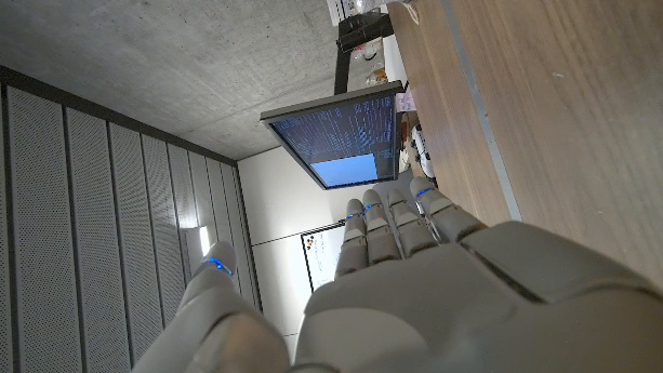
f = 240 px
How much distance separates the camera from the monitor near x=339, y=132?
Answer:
0.73 meters
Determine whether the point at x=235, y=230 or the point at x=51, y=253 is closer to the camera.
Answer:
the point at x=51, y=253
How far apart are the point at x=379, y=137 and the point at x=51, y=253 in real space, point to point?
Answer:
1.47 meters
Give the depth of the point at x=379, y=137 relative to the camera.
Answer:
0.78 meters
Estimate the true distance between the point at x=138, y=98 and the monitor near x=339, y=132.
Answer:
1.43 meters
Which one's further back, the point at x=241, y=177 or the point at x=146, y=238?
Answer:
the point at x=241, y=177
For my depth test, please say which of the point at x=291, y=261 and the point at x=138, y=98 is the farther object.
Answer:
the point at x=291, y=261
